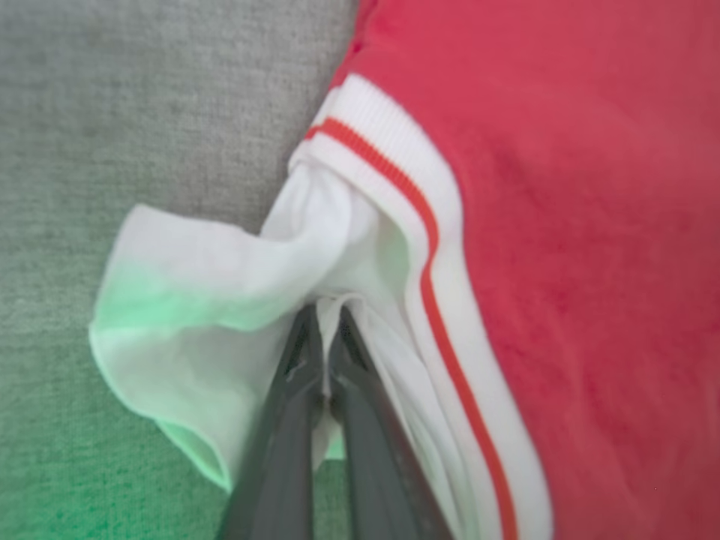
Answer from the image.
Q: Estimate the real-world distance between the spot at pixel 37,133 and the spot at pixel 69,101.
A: 0.9 centimeters
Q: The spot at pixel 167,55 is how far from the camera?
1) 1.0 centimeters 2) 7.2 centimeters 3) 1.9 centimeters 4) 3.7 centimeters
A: 2
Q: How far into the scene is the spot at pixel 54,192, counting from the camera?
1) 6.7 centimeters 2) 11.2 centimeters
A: 1
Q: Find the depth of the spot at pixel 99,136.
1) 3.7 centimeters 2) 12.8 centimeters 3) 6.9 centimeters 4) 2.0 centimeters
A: 3
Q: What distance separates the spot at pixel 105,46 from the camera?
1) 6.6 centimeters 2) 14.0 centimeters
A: 1
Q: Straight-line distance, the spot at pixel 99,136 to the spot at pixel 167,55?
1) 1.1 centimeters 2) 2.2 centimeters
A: 2
